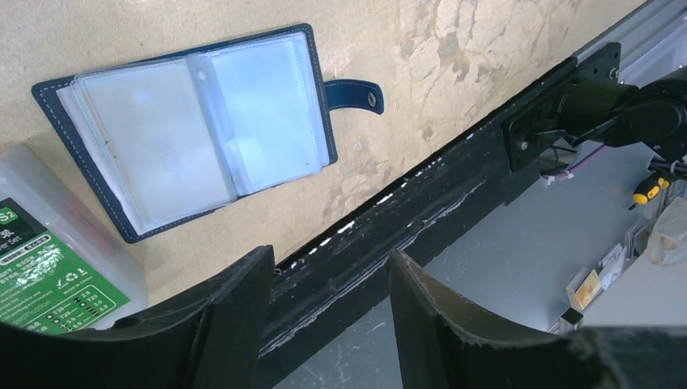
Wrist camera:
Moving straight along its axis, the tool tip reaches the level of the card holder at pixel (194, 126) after 10.0 cm.
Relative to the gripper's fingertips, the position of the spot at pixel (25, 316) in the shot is lower.
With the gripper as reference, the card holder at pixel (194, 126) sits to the left.
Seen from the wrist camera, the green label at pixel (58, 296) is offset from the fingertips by 14.3 cm left.
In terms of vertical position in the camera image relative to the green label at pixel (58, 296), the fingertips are further up.
